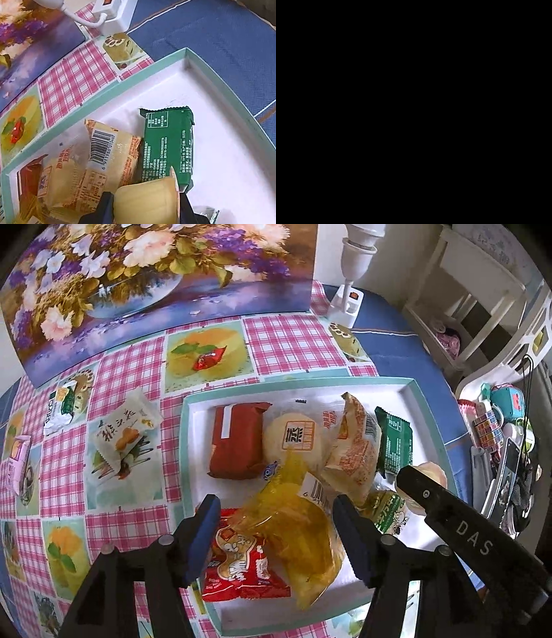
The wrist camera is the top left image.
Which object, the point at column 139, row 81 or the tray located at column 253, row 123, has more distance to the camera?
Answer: The point at column 139, row 81
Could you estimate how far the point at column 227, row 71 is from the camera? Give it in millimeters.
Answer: 217 mm
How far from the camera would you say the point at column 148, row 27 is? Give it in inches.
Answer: 11.9 in
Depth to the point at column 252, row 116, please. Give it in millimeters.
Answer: 152 mm
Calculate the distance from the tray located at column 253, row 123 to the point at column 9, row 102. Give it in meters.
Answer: 0.407 m
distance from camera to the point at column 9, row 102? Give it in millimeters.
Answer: 349 mm
